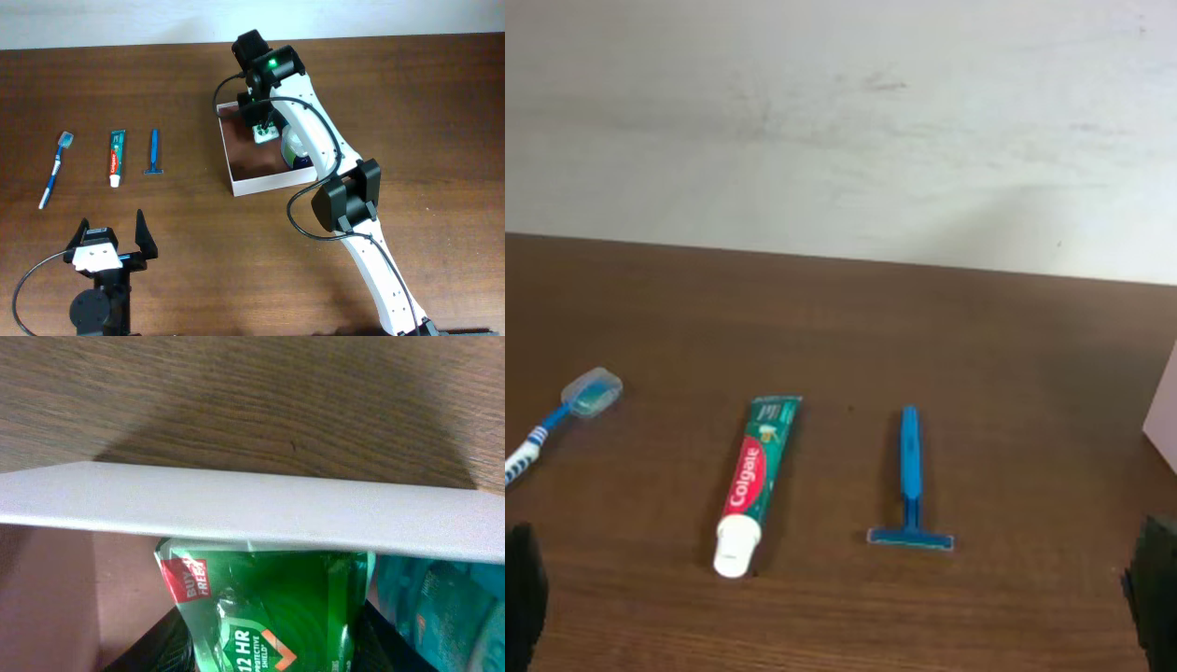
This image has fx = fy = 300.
how much sideways and how much vertical for the gripper to target the green soap packet at pixel x=270, y=607
Answer: right 0.1in, up 0.8in
